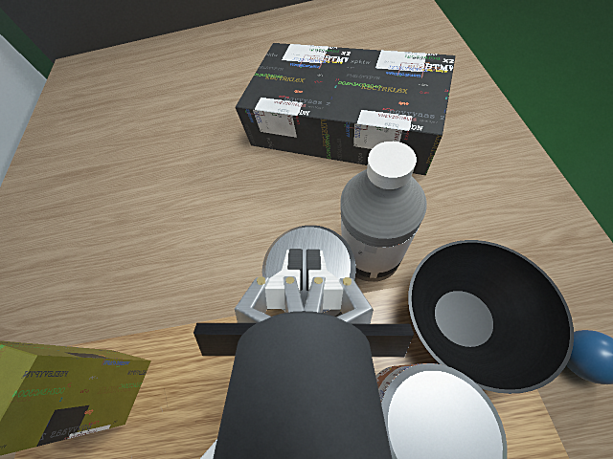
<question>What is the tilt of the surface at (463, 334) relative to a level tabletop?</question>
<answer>0°</answer>
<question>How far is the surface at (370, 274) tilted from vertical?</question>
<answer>0°</answer>
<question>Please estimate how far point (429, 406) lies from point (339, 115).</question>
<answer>299 mm</answer>
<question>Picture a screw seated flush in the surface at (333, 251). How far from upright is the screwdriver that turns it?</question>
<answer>0°</answer>
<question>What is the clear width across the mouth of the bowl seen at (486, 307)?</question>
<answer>121 mm</answer>
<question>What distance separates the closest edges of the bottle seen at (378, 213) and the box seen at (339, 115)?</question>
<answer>92 mm</answer>
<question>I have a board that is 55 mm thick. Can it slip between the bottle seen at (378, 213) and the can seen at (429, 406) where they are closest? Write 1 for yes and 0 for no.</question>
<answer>1</answer>
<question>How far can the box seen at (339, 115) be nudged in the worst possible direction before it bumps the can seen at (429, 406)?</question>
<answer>234 mm</answer>
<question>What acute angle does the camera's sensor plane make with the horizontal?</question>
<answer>28°</answer>
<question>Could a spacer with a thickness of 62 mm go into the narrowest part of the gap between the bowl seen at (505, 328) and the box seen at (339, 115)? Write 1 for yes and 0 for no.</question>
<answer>1</answer>
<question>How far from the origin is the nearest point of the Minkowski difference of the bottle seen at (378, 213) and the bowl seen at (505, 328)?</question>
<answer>16 mm</answer>
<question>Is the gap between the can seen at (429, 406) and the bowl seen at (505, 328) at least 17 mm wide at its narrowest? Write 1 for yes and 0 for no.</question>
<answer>0</answer>
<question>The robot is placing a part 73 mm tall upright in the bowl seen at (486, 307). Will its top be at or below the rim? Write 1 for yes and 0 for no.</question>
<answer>0</answer>
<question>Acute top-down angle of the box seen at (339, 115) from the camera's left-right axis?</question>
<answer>18°</answer>
